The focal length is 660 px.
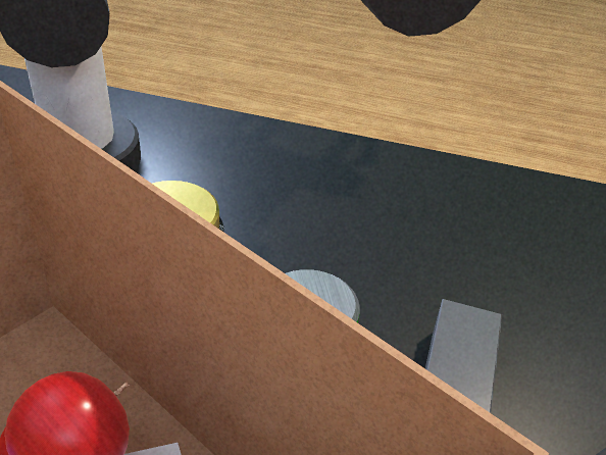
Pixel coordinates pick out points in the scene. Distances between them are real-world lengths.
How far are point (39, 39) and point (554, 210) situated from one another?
553mm

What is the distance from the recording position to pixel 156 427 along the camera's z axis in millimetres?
491

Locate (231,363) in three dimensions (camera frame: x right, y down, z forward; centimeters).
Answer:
(-4.2, 8.0, 38.9)

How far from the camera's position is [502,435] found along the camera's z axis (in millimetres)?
256

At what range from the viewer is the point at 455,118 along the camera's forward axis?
6.930 feet

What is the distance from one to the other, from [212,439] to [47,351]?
16.9cm

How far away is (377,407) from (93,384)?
158 mm

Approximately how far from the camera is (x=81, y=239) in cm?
45.9

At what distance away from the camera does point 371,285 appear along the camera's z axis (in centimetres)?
62.3

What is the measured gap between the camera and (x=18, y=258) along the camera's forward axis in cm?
52.3

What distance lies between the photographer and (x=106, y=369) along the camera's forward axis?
1.734ft

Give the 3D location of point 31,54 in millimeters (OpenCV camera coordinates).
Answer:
(-248, -157, 600)

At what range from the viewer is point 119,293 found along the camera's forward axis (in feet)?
1.499

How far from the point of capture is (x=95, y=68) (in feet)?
2.153

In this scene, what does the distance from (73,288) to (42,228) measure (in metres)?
0.053

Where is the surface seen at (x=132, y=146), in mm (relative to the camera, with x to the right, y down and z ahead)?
(-186, -88, 717)
